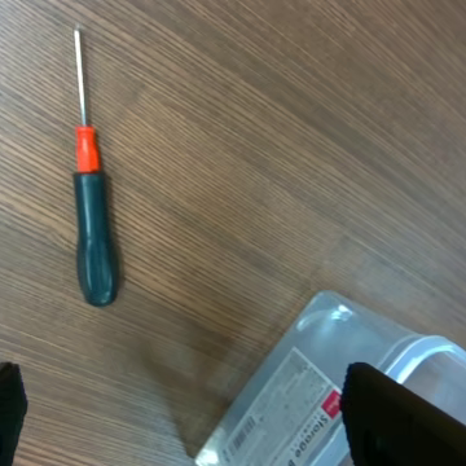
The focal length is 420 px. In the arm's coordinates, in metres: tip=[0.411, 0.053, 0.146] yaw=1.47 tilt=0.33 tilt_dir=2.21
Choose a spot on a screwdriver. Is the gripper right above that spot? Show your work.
Screwdriver: pixel (96, 246)
Going straight down, the gripper lands at: (117, 229)
Error right in the picture ≈ -0.014 m
Error up in the picture ≈ -0.005 m
Picture right, in the arm's axes = (cos(yaw), sin(yaw)) = (cos(1.47), sin(1.47)) = (0.101, 0.995)
Picture up, in the arm's axes = (-sin(yaw), cos(yaw)) = (-0.995, 0.101)
Move = error right × picture right + error up × picture up = -0.014 × (0.101, 0.995) + (-0.005) × (-0.995, 0.101) = (0.004, -0.014) m
Goal = tip + move = (0.411, 0.053) + (0.004, -0.014) = (0.415, 0.039) m
Length of the move = √(0.004² + (-0.014)²) = 0.015 m
Lined up (within 0.02 m)? 0.015 < 0.02, so yes
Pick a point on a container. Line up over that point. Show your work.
Container: pixel (280, 427)
Going straight down, the gripper lands at: (117, 229)
Error right in the picture ≈ 0.082 m
Error up in the picture ≈ -0.105 m
Picture right, in the arm's axes = (cos(yaw), sin(yaw)) = (cos(1.47), sin(1.47)) = (0.101, 0.995)
Picture up, in the arm's axes = (-sin(yaw), cos(yaw)) = (-0.995, 0.101)
Move = error right × picture right + error up × picture up = 0.082 × (0.101, 0.995) + (-0.105) × (-0.995, 0.101) = (0.113, 0.071) m
Goal = tip + move = (0.411, 0.053) + (0.113, 0.071) = (0.524, 0.124) m
Length of the move = √(0.113² + 0.071²) = 0.133 m
Already lined up (within 0.02 m)? 0.133 ≥ 0.02, so no
